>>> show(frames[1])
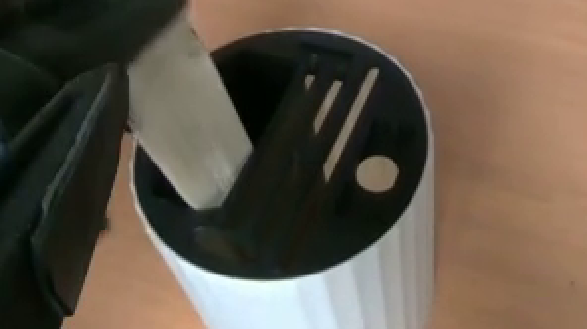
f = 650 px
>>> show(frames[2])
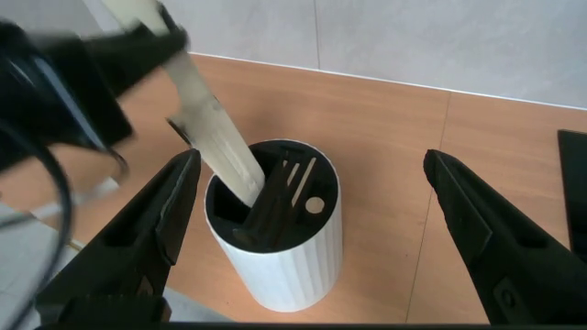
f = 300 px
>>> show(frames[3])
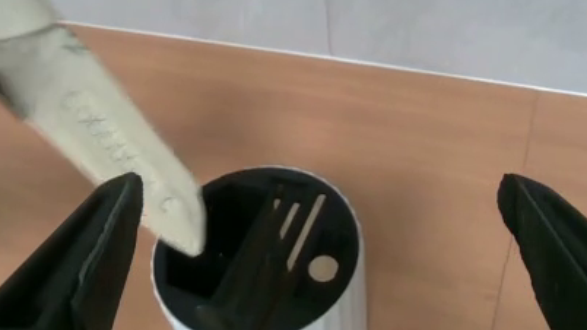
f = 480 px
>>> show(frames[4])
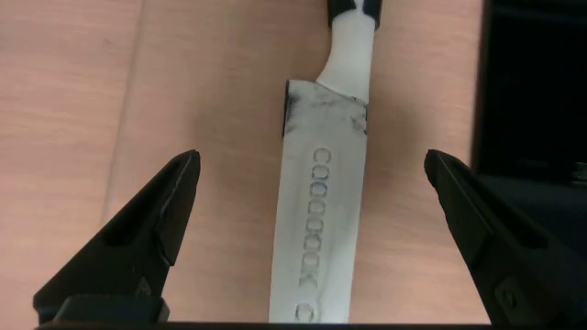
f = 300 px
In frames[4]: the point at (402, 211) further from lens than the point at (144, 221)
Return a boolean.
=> true
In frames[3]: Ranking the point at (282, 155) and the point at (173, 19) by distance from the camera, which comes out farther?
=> point at (173, 19)
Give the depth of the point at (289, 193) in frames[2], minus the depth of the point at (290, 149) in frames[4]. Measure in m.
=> 0.200
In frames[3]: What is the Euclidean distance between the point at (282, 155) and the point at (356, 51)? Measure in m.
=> 0.214
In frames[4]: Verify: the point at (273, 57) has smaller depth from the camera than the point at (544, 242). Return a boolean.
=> false
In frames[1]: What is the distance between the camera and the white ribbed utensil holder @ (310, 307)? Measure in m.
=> 0.328
